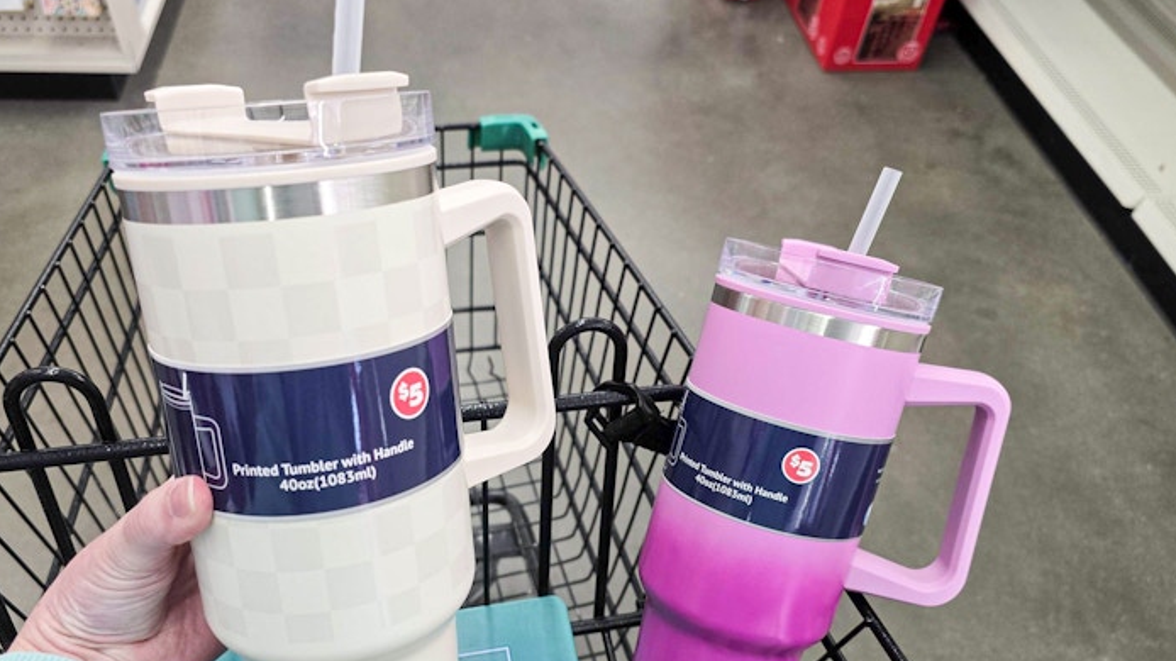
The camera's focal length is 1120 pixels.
(1) How long is the pink tumbler lid at pixel <829, 278>, measured along its longest visible side?
Solution: The estimated length of the pink tumbler lid at pixel <829, 278> is 9.2 centimeters.
(2) Which is the more distant of the tumbler lid at pixel <273, 126> and the pink tumbler lid at pixel <829, 278>?
Solution: Seen from the camera, of the tumbler lid at pixel <273, 126> and the pink tumbler lid at pixel <829, 278> the further one is the pink tumbler lid.
(3) How far apart are the tumbler lid at pixel <273, 126> and the white straw at pixel <349, 2> in real space, point to point?
Solution: The segment joining the tumbler lid at pixel <273, 126> and the white straw at pixel <349, 2> has a length of 8.2 centimeters.
(4) Let me know the length of the tumbler lid at pixel <273, 126>.
Solution: Based on the photo, the length of the tumbler lid at pixel <273, 126> is estimated at 11.1 centimeters.
